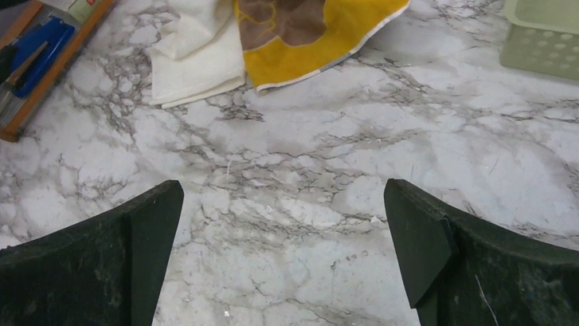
Question: Find the left/right offset of the basket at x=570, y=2 relative to the tips of the gripper. Use m.
Answer: right by 0.33 m

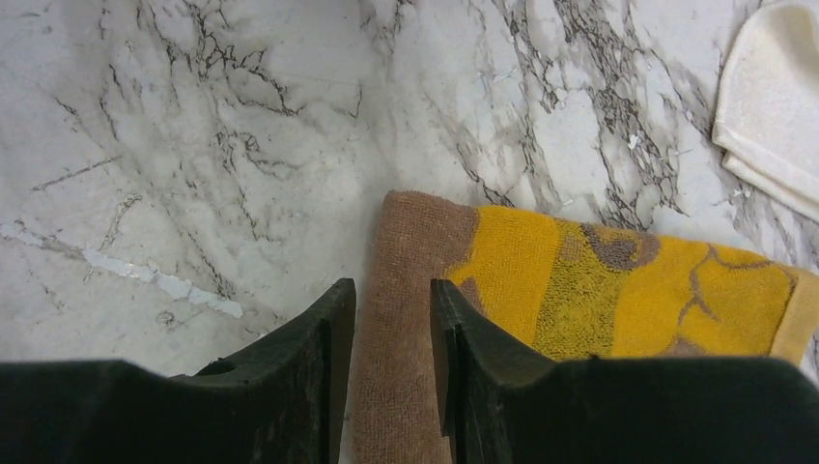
Question: Find the left/right offset of the yellow cloth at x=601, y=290 relative to the tips of the gripper. Use m.
Answer: right by 0.10 m

